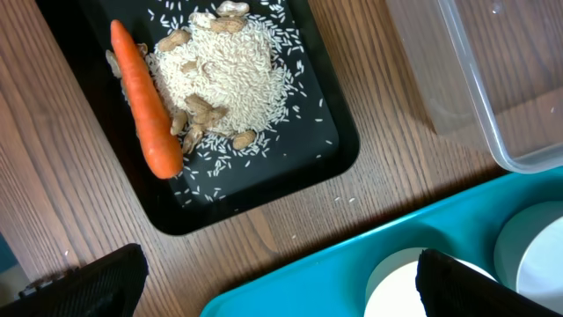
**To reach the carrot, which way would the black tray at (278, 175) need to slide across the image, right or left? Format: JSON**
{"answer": "left"}

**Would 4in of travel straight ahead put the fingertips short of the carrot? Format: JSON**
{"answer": true}

